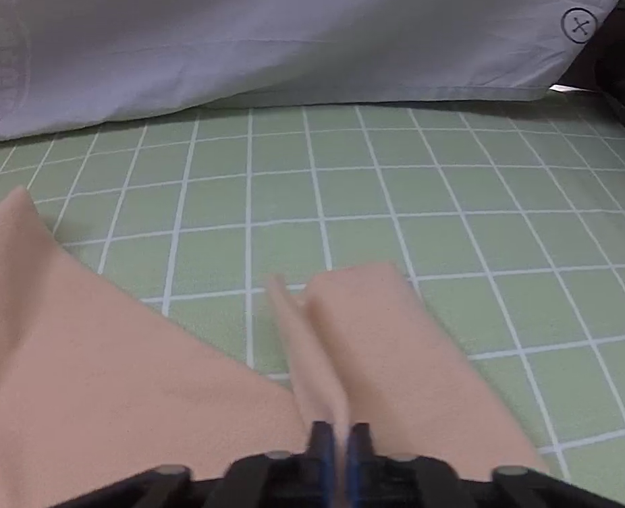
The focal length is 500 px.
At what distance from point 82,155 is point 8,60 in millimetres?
118

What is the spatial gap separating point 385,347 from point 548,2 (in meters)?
0.28

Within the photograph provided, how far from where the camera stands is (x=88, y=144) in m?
0.33

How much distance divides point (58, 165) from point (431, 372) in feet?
0.93

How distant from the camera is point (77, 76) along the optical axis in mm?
337

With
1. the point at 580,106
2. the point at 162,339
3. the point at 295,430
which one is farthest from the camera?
the point at 580,106

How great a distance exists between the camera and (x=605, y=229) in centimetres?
25.9

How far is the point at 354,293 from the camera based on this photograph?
194mm

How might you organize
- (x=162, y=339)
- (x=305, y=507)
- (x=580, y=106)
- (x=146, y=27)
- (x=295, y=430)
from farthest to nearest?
(x=580, y=106), (x=146, y=27), (x=162, y=339), (x=295, y=430), (x=305, y=507)

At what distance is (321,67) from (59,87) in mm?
202

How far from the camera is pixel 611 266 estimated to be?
0.774ft

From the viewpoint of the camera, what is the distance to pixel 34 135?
352 millimetres

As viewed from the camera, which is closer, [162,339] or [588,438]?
[588,438]

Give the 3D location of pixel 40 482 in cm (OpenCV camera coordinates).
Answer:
(-10.3, 8.1, 15.2)

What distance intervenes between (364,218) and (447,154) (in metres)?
0.09

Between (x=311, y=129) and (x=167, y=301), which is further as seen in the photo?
(x=311, y=129)

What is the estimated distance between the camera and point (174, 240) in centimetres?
25.3

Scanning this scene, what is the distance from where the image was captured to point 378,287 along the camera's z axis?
197mm

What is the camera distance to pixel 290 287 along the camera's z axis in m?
0.23

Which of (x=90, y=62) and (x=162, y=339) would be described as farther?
(x=90, y=62)

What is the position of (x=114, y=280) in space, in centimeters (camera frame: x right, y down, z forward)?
(-9.7, 1.1, 23.2)

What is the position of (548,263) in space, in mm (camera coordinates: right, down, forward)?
(120, 3, 238)

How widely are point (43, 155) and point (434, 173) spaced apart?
10.77 inches
